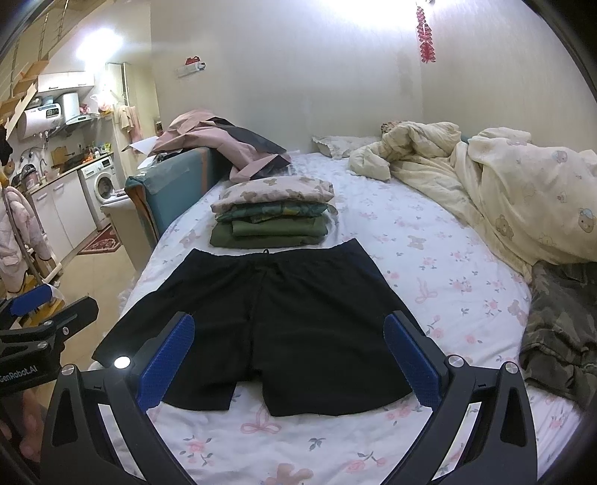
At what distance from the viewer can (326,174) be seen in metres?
1.025

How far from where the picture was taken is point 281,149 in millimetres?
1260

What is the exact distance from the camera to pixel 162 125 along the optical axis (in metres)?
1.422

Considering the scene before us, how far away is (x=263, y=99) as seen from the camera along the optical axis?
1369 millimetres

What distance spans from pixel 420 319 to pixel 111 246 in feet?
7.512

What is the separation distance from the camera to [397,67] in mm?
1180

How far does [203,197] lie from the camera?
857 mm

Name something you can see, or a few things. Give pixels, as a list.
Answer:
- camouflage garment [560, 328]

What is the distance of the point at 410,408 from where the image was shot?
212mm

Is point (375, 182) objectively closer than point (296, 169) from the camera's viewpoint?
Yes

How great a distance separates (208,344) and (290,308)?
15.0 cm

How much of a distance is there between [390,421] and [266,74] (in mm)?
1795

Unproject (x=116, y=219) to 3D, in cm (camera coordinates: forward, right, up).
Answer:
(78.6, -75.0, 12.4)

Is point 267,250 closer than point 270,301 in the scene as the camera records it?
No

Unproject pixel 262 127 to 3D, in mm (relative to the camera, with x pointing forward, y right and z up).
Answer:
(1483, -202, 863)

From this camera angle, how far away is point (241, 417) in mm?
231

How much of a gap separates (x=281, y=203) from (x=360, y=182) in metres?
0.480

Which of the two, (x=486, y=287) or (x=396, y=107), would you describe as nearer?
(x=486, y=287)
